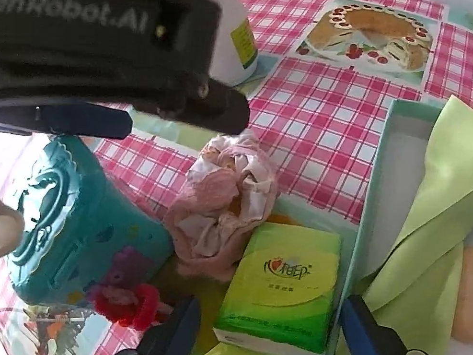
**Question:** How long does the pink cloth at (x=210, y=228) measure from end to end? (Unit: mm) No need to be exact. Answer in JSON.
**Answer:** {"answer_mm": 90}

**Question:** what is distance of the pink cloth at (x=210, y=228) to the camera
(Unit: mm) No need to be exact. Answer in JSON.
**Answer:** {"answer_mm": 160}

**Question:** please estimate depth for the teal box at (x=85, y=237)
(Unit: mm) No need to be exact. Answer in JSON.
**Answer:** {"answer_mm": 111}

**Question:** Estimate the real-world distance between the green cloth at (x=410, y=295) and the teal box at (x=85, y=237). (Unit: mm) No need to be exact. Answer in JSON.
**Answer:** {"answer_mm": 151}

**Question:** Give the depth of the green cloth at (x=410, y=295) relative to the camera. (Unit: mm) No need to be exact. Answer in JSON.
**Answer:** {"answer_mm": 126}

